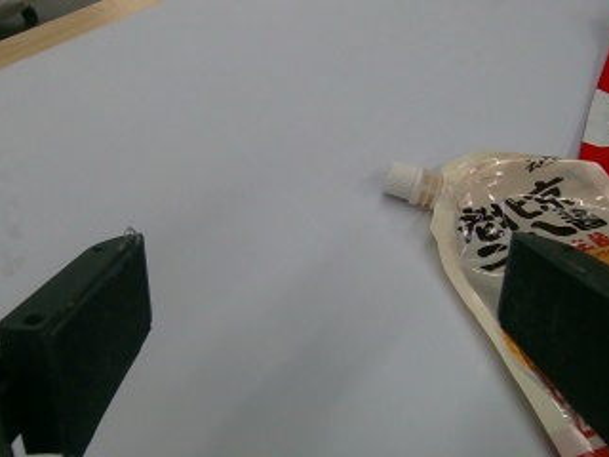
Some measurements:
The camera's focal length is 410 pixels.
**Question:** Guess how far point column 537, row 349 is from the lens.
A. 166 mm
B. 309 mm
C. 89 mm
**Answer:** C

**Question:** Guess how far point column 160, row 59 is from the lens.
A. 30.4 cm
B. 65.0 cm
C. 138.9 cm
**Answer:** A

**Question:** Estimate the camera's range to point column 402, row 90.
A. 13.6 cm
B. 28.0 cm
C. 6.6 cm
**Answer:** B

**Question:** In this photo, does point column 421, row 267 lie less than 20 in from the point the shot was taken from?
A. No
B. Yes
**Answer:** B

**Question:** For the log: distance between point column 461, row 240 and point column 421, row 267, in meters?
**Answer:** 0.023 m

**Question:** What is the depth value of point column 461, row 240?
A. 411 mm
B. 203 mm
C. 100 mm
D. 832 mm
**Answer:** B

